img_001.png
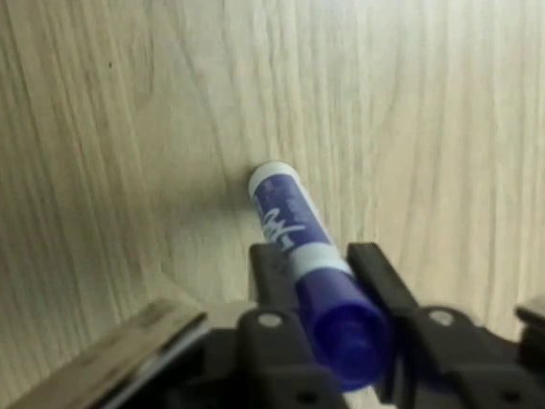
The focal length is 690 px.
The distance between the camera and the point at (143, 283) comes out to 25cm.
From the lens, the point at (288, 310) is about 13cm away.
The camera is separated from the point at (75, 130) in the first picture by 22cm.
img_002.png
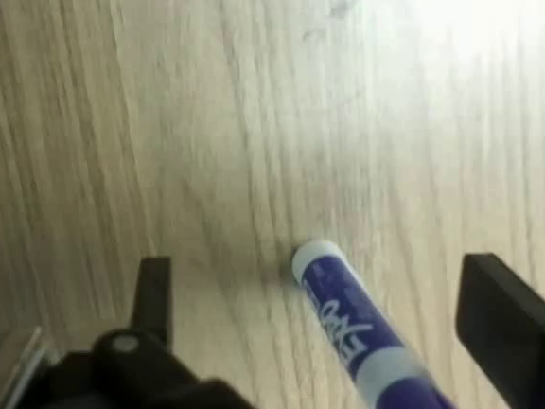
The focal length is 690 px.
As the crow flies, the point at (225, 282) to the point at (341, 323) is 7cm.
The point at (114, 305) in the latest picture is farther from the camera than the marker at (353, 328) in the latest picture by 6cm.
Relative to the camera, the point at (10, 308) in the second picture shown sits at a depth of 24cm.
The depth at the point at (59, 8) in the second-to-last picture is 21cm.
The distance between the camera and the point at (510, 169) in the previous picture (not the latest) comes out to 26cm.
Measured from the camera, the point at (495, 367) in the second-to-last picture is 11cm away.
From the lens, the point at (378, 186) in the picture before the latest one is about 25cm away.
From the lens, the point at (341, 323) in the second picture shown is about 19cm away.
